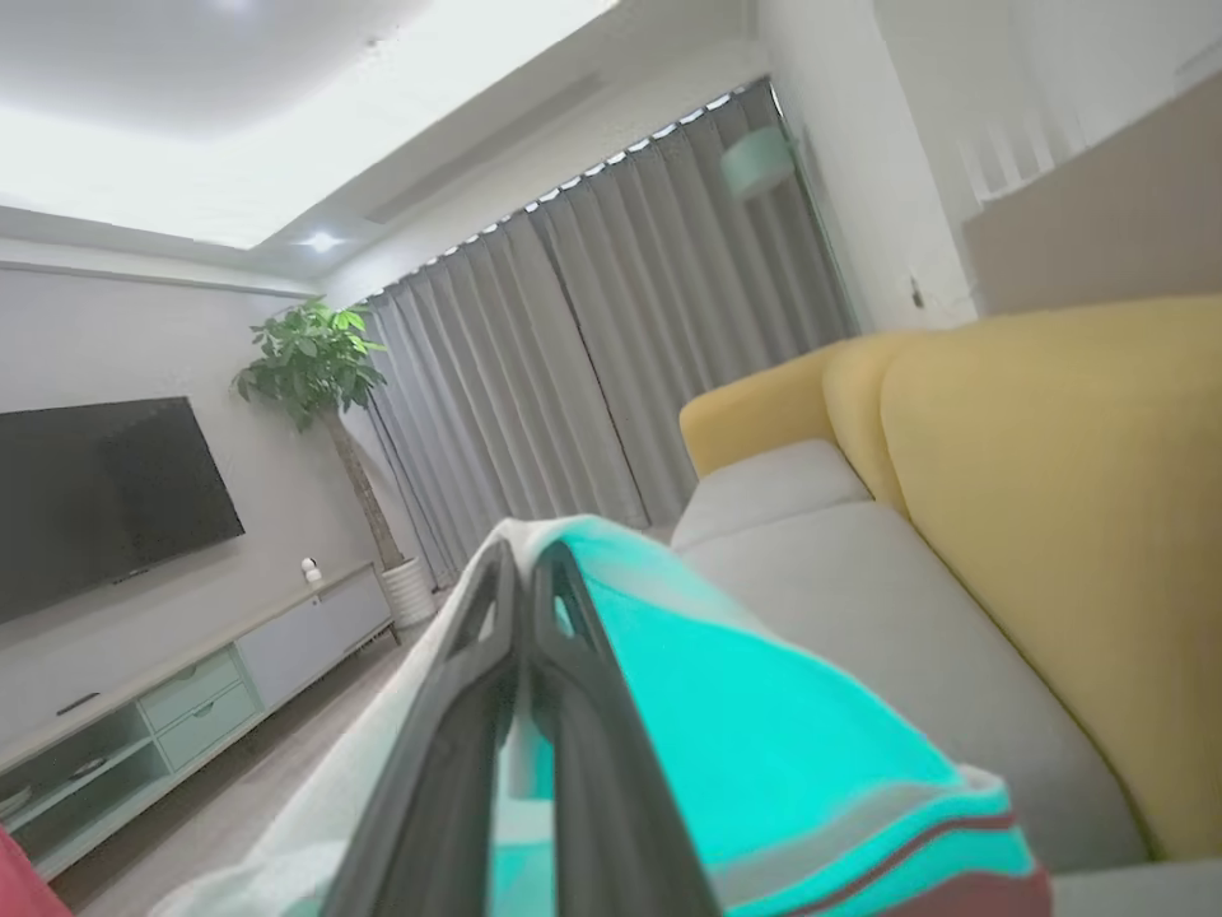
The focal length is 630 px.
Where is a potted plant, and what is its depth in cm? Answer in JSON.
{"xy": [308, 363], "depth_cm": 347.9}
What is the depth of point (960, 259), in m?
1.53
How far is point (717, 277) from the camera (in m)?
3.49
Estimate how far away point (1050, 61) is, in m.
1.30
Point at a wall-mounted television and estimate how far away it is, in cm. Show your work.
Location: (61, 503)
Opposite edges: (32, 410), (97, 589)
Span in pixels = sqrt((97 - 32)**2 + (589 - 410)**2) = 190 px
Actual span ~ 71.9 cm
Distance from the camera = focal length * actual span / span in pixels = 630 * 71.9 / 190 = 238.4 cm
